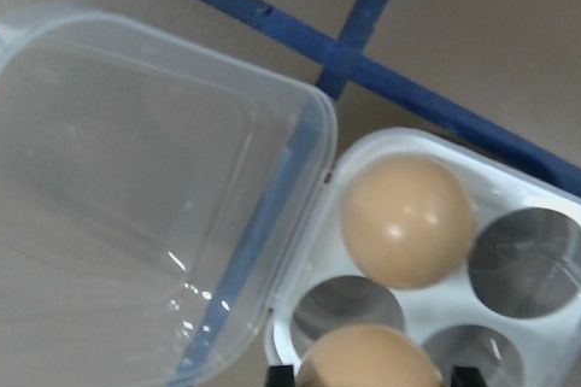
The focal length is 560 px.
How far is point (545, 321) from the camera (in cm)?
19.2
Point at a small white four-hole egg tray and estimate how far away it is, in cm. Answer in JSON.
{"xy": [524, 357], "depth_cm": 19.7}
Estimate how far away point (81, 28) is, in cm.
20.1
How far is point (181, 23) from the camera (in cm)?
20.1
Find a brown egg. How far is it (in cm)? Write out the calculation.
Pixel: (406, 212)
Edges: (365, 170), (449, 273)
Span in the image = √((449 - 365)² + (273 - 170)²) = 133 px
Real span ≈ 4.0 cm
Depth = focal length · real span / span in the image = 560 · 4.0 / 133 = 16.8 cm
